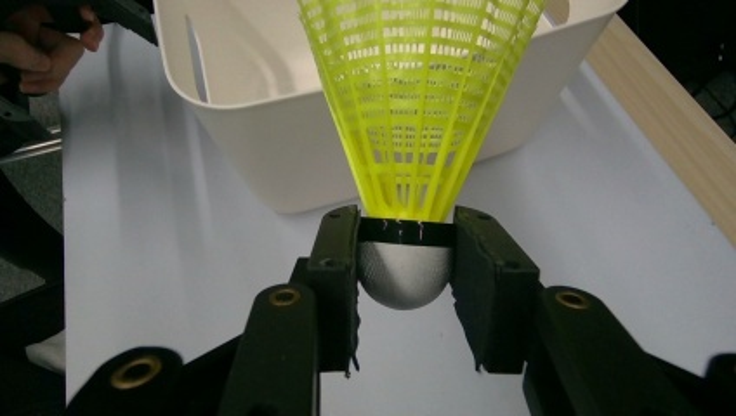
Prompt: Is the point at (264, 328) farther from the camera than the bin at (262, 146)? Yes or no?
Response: no

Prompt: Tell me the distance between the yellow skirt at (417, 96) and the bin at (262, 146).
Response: 14.0 cm

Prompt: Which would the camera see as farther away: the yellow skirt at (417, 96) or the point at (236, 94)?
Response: the point at (236, 94)

